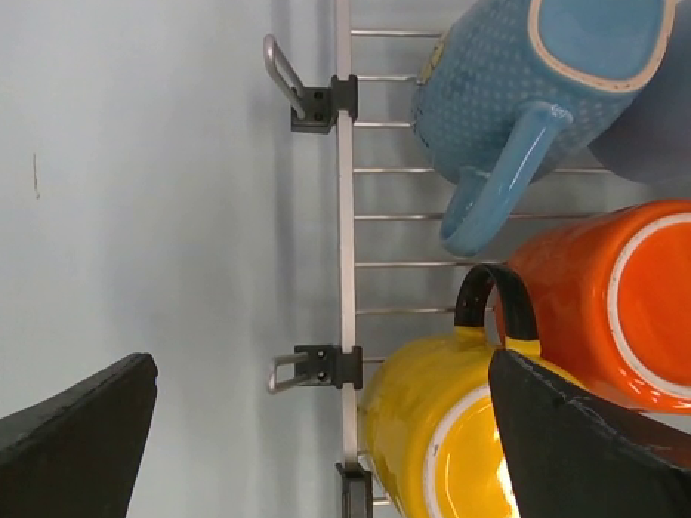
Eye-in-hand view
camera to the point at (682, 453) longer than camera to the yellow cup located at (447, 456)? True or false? False
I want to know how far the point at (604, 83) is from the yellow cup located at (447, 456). Approx. 0.136 m
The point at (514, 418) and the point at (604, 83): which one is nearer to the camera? The point at (514, 418)
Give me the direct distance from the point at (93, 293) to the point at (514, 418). Approx. 0.249 m
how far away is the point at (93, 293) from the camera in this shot Approx. 0.307 m
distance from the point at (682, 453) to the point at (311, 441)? Approx. 0.255 m
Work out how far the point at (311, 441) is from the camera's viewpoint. Approx. 0.315 m
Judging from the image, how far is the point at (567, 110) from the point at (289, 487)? Approx. 0.232 m
